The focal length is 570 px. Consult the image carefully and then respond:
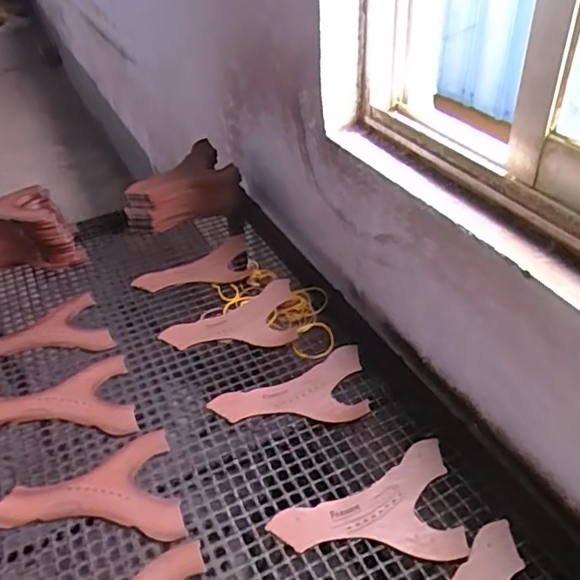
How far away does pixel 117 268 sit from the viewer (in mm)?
1012

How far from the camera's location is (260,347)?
87.3 centimetres

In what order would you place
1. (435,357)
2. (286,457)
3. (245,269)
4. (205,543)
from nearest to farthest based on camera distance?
(205,543) < (286,457) < (435,357) < (245,269)

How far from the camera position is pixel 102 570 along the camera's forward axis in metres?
0.610

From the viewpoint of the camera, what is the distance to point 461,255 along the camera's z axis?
26.04 inches

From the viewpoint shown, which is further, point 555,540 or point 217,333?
point 217,333

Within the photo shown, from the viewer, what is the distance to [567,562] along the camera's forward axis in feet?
1.906

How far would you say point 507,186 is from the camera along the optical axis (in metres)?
0.647

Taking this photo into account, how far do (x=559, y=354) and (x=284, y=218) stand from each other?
655 mm

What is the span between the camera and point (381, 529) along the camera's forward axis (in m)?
0.631

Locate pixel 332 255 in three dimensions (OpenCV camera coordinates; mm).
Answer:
(71, -58, 962)

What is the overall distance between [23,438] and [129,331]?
22.3 cm

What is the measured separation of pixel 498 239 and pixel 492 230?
20mm

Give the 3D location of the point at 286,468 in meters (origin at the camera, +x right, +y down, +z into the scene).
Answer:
(-0.004, 0.219, 0.699)

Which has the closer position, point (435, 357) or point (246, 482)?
point (246, 482)

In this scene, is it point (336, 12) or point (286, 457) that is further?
point (336, 12)

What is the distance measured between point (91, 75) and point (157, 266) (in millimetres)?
2003

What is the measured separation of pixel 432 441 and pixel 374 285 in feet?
0.861

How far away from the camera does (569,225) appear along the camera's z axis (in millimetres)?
578

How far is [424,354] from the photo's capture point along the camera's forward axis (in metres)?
0.808

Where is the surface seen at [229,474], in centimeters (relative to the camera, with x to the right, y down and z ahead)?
(-7.4, 22.6, 69.6)

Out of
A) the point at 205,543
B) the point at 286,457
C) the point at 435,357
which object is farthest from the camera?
the point at 435,357

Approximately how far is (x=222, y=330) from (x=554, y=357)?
0.483 metres
